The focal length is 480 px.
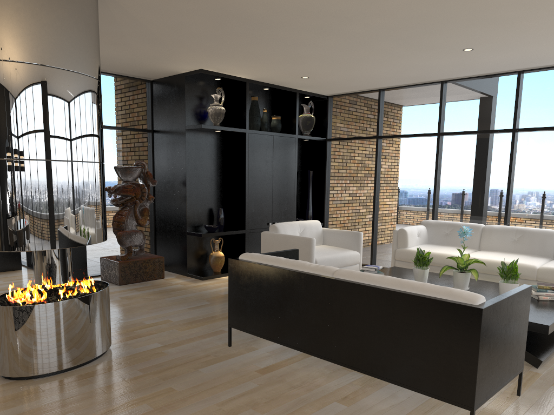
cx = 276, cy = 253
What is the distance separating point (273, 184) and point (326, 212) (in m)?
1.37

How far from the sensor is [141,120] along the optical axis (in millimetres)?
6840

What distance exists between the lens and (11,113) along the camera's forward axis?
297cm

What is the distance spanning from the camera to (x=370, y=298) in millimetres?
2943

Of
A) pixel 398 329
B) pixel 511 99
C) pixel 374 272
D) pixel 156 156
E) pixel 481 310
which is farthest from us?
pixel 156 156

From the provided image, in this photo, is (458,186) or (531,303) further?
(458,186)

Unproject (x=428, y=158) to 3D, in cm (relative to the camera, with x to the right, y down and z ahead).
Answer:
(216, -136, 681)

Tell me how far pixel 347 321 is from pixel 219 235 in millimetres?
3766

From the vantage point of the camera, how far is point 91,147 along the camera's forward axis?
3.41 m

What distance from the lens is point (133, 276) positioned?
6.20 metres

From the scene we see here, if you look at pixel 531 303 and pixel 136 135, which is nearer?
pixel 531 303

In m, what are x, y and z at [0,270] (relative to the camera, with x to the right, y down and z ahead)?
(-3.91, 0.25, 6.77)

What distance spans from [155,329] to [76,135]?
1895 mm

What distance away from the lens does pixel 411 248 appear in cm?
617

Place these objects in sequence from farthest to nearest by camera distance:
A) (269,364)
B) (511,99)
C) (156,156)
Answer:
(156,156)
(511,99)
(269,364)

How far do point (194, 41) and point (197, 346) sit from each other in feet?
9.94

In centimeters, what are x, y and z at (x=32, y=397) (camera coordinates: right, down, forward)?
(-154, 91, 302)

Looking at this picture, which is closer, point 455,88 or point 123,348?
point 123,348

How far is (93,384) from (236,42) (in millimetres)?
3517

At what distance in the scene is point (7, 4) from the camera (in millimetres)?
2880

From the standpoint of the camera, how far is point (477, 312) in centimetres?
249

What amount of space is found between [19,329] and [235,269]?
157 cm

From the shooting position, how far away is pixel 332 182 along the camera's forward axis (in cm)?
803
